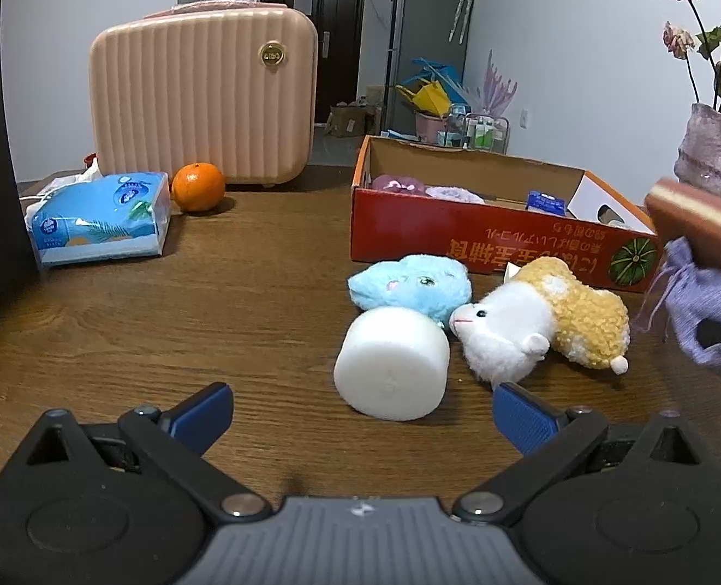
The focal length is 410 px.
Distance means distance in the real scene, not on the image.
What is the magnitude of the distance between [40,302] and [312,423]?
27.2cm

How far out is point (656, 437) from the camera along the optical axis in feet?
0.234

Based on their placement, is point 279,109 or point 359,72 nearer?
point 279,109

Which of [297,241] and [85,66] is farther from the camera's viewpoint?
[85,66]

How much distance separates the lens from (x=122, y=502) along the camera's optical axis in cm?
5.3

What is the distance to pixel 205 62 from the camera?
405mm

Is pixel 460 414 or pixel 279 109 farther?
pixel 279 109

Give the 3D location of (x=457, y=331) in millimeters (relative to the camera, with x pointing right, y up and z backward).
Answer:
(61, -24, -252)

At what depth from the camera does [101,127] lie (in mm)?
430

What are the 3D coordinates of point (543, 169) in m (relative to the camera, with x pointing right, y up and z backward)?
(0.262, 0.175, -0.523)

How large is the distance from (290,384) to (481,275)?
8.36 inches

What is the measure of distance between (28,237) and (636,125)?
1.405m

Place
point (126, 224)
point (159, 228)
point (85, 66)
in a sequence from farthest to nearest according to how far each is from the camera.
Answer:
1. point (85, 66)
2. point (159, 228)
3. point (126, 224)

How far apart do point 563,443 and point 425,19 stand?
3132mm

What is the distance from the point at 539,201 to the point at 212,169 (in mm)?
410

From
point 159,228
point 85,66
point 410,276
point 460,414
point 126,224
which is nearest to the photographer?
point 460,414

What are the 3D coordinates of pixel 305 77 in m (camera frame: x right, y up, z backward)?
(-0.066, 0.256, -0.435)

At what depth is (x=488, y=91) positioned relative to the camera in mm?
2195

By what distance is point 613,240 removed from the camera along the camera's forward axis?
1.101 feet

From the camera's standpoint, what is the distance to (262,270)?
34.9 centimetres

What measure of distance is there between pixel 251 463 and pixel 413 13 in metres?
3.085

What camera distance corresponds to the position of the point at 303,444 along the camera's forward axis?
0.678 feet

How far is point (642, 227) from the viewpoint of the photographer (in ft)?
1.229
